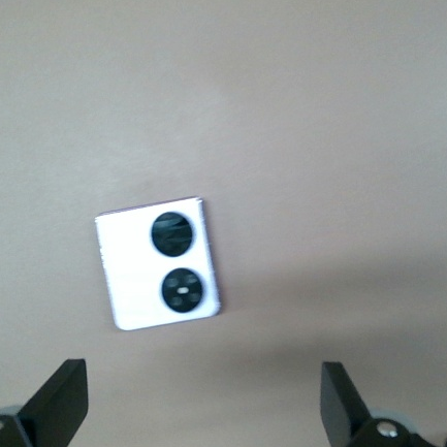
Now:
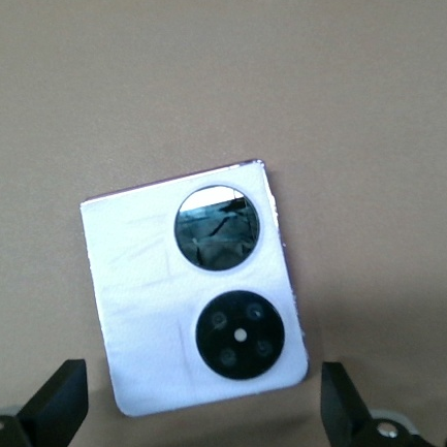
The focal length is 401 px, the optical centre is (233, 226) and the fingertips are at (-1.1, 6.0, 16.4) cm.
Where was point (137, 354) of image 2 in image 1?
[128, 299]
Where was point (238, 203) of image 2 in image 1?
[184, 222]
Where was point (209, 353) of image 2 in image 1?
[167, 299]
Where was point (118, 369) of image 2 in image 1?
[118, 306]
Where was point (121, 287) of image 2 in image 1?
[120, 264]
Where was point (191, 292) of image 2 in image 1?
[158, 268]
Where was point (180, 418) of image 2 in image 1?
[152, 332]
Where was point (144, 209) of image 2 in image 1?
[133, 222]
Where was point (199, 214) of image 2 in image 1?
[164, 226]
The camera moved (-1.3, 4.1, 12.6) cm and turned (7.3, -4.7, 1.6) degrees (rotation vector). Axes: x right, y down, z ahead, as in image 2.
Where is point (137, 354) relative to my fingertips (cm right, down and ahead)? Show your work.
Same point in image 1: (128, 299)
Lens distortion: small
With the camera's turn undone = (128, 299) rotated by (-7.3, 4.7, -1.6) degrees = (163, 354)
Shift in x = 163 - 137 = 26 px
Pixels from centre = 163 - 233 = -70 px
Depth = (focal length * move right - pixels from centre * move ahead) / shift = (401 * (-1.3) - (-70) * 12.6) / 26 = (-521.3 - (-882)) / 26 = 360.7 / 26 = 13.9 cm
Right of the camera = (x - centre x) * depth / focal length = (137 - 233) * 13.9 / 401 = -3.3 cm
Down from the camera = (y - centre y) * depth / focal length = (354 - 226) * 13.9 / 401 = 4.4 cm
From the fingertips = (right, down, depth) - fingertips = (-3.3, 4.4, 13.9) - (-1.1, 6.0, 16.4) = (-2.2, -1.6, -2.5) cm
Is that point where the fingertips would close? no
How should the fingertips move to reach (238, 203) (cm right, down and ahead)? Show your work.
Same point in image 1: (184, 222)
Lens distortion: small
With the camera's turn undone = (184, 222) rotated by (-7.3, 4.7, -1.6) degrees = (218, 274)
Shift in y = 274 - 203 = 71 px
Pixels from centre = 274 - 226 = 48 px
Depth = (focal length * move down - pixels from centre * move ahead) / shift = (401 * 4.1 - 48 * 12.6) / 71 = (1644.1 - 604.8) / 71 = 1039.3 / 71 = 14.6 cm
Right of the camera = (x - centre x) * depth / focal length = (238 - 233) * 14.6 / 401 = 0.2 cm
Down from the camera = (y - centre y) * depth / focal length = (203 - 226) * 14.6 / 401 = -0.8 cm
From the fingertips = (right, down, depth) - fingertips = (0.2, -0.8, 14.6) - (-1.1, 6.0, 16.4) = (1.3, -6.8, -1.8) cm
Is that point where the fingertips would close? no
